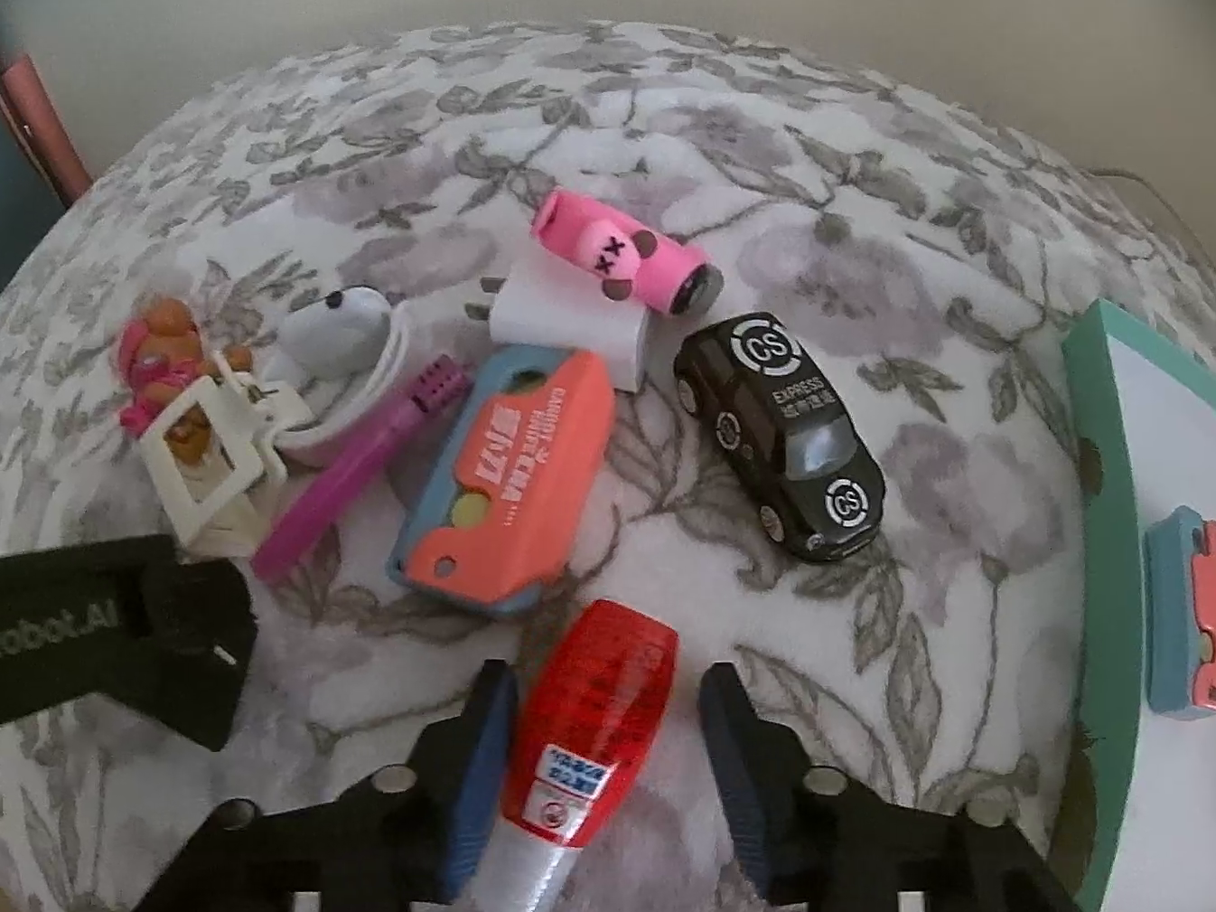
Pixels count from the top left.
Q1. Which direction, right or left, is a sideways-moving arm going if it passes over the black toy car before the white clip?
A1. Left

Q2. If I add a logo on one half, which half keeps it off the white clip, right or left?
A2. Right

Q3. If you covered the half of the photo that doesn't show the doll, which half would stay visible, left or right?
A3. Left

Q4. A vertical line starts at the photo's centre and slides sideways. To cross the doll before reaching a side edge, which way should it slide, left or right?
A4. Left

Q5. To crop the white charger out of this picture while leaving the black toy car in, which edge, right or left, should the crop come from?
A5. Left

